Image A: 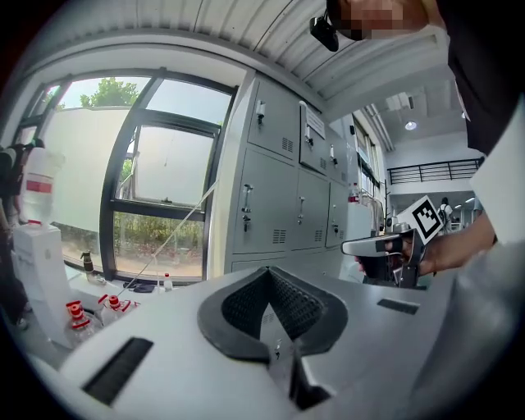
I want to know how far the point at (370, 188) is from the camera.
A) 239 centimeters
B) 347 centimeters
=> B
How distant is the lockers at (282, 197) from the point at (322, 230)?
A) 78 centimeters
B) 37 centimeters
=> B
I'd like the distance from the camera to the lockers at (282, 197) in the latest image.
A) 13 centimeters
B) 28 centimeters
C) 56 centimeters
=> C
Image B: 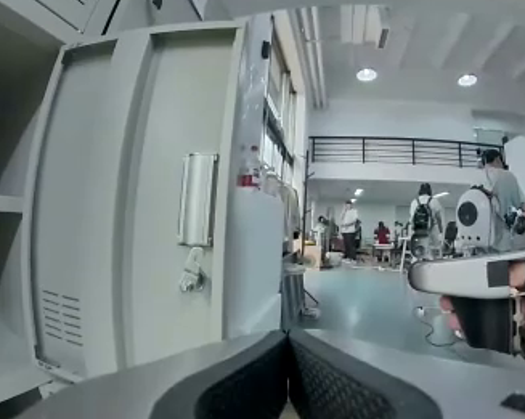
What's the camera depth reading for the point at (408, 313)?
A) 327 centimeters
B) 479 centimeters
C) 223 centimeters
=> C
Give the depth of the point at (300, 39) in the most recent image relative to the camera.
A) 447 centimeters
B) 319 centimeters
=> A
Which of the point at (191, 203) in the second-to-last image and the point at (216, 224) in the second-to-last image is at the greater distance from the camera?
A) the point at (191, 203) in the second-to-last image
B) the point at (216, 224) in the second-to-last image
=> A
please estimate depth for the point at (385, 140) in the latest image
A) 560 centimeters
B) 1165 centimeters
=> A
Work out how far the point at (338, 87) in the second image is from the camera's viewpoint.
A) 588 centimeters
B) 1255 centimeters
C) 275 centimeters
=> A
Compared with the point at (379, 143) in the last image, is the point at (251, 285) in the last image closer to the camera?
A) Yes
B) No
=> A
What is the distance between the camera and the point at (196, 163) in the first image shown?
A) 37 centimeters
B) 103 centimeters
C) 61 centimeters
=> B
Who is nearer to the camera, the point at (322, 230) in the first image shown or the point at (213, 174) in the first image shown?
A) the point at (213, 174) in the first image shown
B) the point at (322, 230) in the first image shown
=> B
